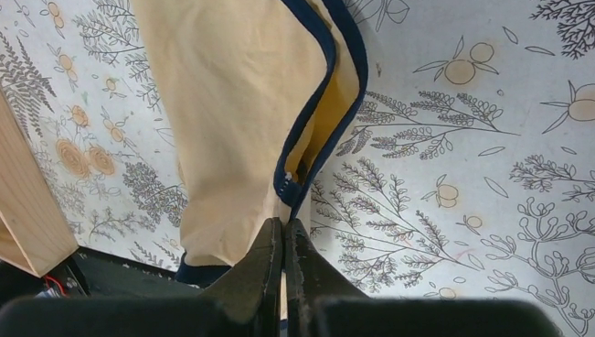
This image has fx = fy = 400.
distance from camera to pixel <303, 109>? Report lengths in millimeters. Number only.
186

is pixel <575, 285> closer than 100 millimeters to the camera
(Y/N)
N

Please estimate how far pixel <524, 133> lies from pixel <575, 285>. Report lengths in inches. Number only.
3.3

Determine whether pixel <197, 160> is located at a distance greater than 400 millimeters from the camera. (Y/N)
N

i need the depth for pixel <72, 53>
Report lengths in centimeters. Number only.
26.8

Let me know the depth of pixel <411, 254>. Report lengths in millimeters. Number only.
225

